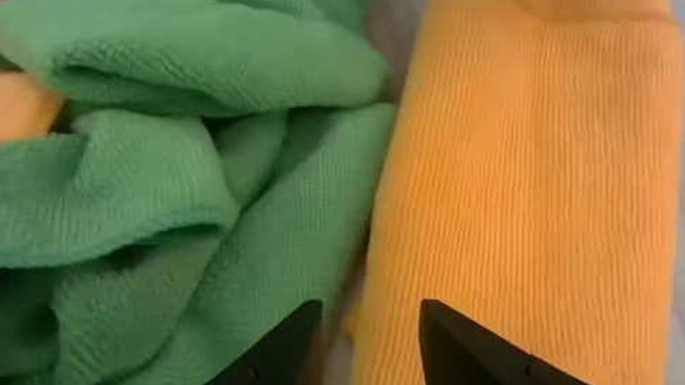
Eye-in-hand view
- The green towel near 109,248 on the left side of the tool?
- Yes.
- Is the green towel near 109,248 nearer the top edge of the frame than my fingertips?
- Yes.
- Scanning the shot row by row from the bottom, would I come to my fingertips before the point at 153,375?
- No.
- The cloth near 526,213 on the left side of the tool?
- No.
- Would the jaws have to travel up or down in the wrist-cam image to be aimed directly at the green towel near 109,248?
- Up.
